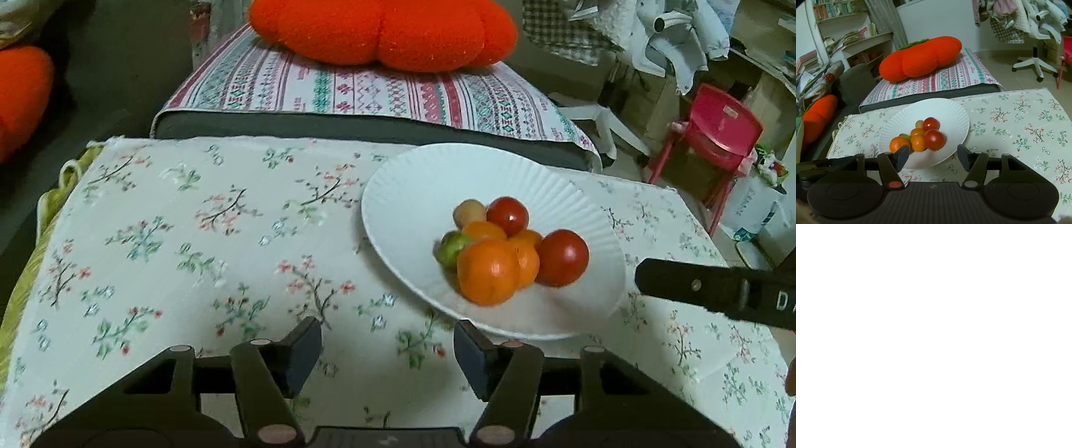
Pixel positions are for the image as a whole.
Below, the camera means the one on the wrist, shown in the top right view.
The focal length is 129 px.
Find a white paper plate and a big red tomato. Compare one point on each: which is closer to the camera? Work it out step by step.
White paper plate: at (951, 113), depth ≈ 30.3 cm
Big red tomato: at (934, 139), depth ≈ 23.5 cm
Comparison: 23.5 < 30.3
Closer: big red tomato
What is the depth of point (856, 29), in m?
1.31
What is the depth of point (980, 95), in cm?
38.0
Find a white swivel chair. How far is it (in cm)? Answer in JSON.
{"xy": [1036, 63], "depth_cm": 88.0}
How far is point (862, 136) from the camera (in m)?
0.38
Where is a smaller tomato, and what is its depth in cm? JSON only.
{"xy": [931, 123], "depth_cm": 29.1}
